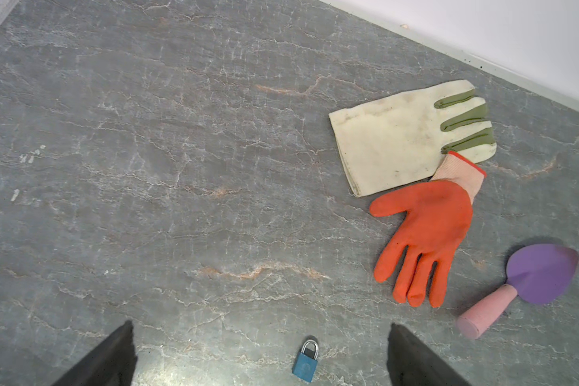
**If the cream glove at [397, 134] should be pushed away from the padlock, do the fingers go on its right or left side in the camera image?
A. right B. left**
B. left

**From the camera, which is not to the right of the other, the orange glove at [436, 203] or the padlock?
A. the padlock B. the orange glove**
A. the padlock

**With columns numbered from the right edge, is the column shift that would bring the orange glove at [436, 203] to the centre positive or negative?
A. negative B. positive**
B. positive

